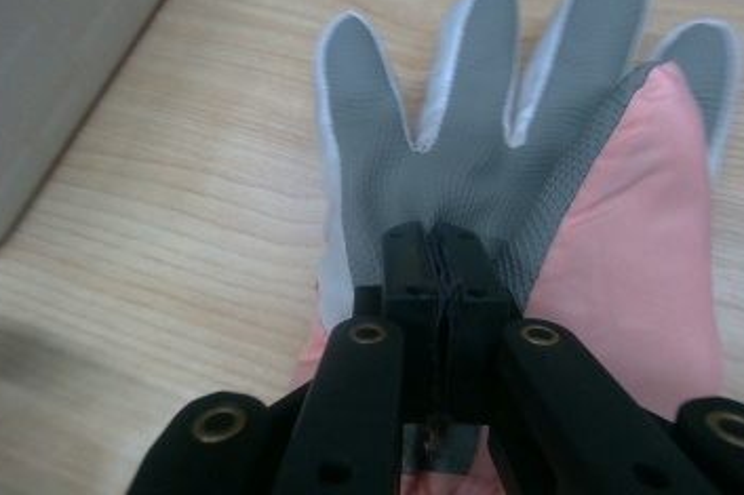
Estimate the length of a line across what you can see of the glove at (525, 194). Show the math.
True span: about 10.7 cm
Edge pixels: (327, 182), (708, 206)
Span in pixels = sqrt((708 - 327)^2 + (206 - 182)^2) = 382 px
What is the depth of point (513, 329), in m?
0.074
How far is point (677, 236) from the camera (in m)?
0.123
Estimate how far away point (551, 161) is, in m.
0.150
